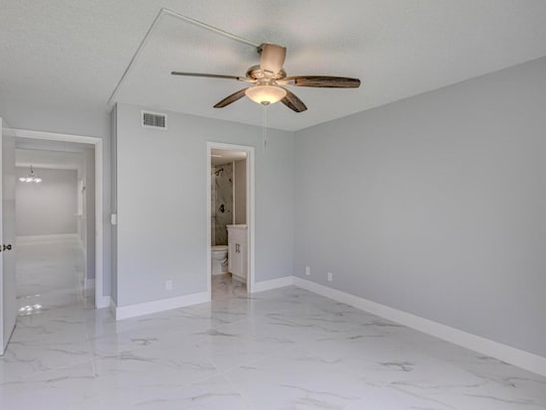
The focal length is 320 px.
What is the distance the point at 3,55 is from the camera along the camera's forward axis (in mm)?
2408

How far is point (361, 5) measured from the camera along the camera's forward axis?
1.87 m

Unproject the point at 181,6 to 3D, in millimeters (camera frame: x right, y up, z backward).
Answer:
(-530, 1149, -1829)

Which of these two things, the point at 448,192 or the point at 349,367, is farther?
the point at 448,192

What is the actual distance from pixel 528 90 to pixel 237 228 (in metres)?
4.12

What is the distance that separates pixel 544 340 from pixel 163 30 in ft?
12.0

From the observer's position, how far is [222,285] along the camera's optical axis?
5.20 meters

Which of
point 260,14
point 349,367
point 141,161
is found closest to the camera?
point 260,14

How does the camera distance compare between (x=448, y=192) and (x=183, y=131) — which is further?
(x=183, y=131)

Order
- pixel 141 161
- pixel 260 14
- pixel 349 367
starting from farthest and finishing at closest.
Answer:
pixel 141 161 > pixel 349 367 > pixel 260 14

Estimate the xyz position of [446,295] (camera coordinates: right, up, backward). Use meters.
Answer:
(1.71, -0.89, -3.20)

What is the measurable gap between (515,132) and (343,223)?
2.11m

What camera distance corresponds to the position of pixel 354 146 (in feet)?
13.6

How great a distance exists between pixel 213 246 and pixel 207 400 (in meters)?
4.25

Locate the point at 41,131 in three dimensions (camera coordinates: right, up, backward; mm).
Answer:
(-2661, 840, -3567)

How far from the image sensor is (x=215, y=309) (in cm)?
403

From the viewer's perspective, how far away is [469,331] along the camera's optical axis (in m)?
3.03

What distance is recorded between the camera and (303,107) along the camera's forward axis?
279 cm

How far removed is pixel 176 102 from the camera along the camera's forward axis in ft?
11.9

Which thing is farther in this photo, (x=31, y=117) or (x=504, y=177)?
(x=31, y=117)

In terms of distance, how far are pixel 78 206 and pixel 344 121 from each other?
34.6ft

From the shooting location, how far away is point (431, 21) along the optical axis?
2.06 metres

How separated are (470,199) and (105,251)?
4164 mm
